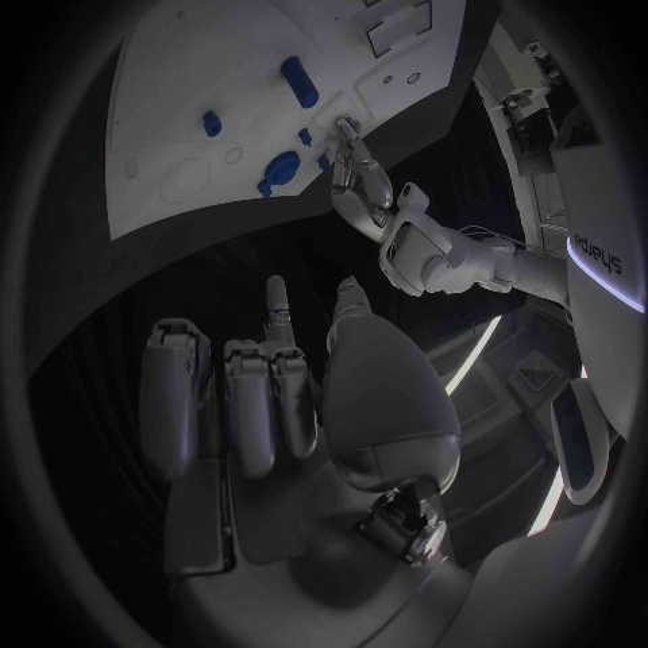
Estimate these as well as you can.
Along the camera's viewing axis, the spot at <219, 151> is 14.5 centimetres out.
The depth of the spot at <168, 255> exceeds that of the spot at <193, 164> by 11.3 centimetres.
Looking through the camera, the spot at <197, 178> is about 15.7 centimetres away.
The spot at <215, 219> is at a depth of 26.9 centimetres.
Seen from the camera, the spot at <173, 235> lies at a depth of 21.5 centimetres.
